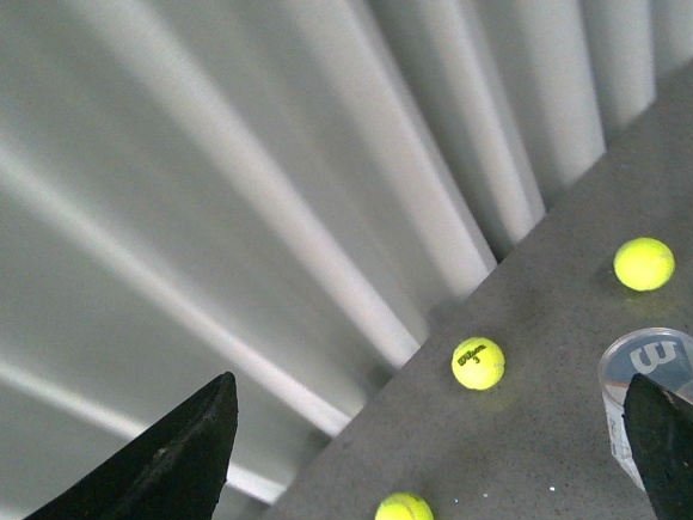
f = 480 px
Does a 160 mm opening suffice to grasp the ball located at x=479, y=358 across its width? Yes
